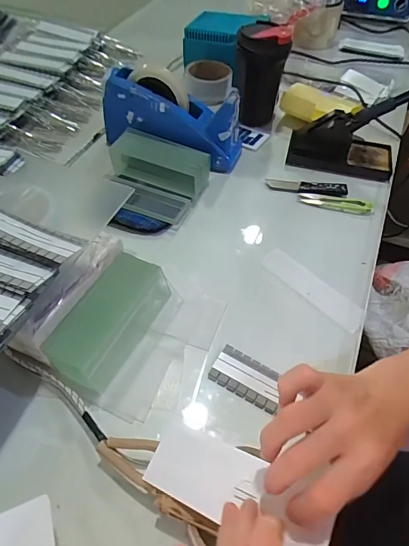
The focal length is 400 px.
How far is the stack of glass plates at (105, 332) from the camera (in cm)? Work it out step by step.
Edge pixels: (149, 263), (66, 378)
Actual span ≈ 15.0 cm
Span in the image = √((149 − 66)² + (378 − 263)²) = 142 px
Distance from the camera = focal length × actual span ÷ span in the image = 400 × 15.0 ÷ 142 = 42.3 cm
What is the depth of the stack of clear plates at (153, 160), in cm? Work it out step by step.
Edge pixels: (109, 147), (208, 179)
Actual span ≈ 15.2 cm
Span in the image = √((208 − 109)² + (179 − 147)²) = 104 px
Distance from the camera = focal length × actual span ÷ span in the image = 400 × 15.2 ÷ 104 = 58.5 cm
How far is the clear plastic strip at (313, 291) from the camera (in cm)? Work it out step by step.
Edge pixels: (267, 254), (361, 325)
Actual span ≈ 14.4 cm
Span in the image = √((361 − 267)² + (325 − 254)²) = 118 px
Distance from the camera = focal length × actual span ÷ span in the image = 400 × 14.4 ÷ 118 = 48.8 cm
